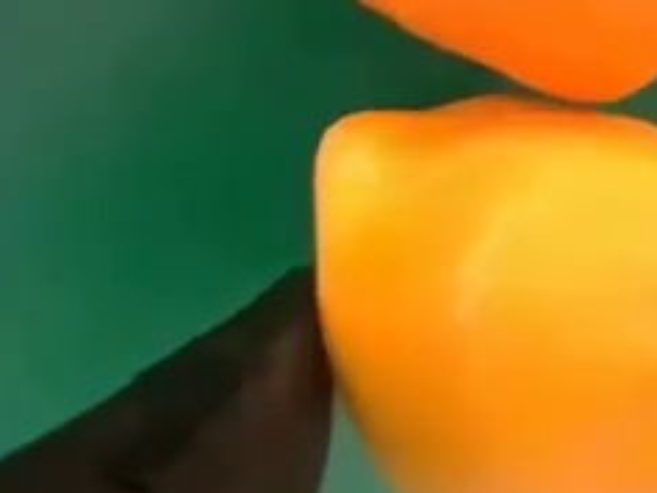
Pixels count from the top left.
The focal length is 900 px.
[request] depth from camera for the yellow-orange lemon seen at 577,347
Reply in plain English.
[reply] 8 cm from the camera.
[request] So which is further, the point at 173,474 or the point at 275,114? Reply in plain English.
[reply] I think the point at 275,114.
[request] I'm wondering how far the point at 173,474 is from the yellow-orange lemon seen at 577,347. Reply in plain English.
[reply] Roughly 4 cm in a straight line.
[request] distance from camera to the point at 164,48? Reply in plain English.
[reply] Estimated at 13 cm.
[request] Estimate the distance between the camera and the point at 583,380. Reply in plain English.
[reply] 8 cm, roughly.
[request] Depth to the point at 273,353, please. Reply in plain English.
[reply] About 9 cm from the camera.
[request] the depth at the point at 139,308? Reply in plain English.
[reply] Approximately 14 cm.
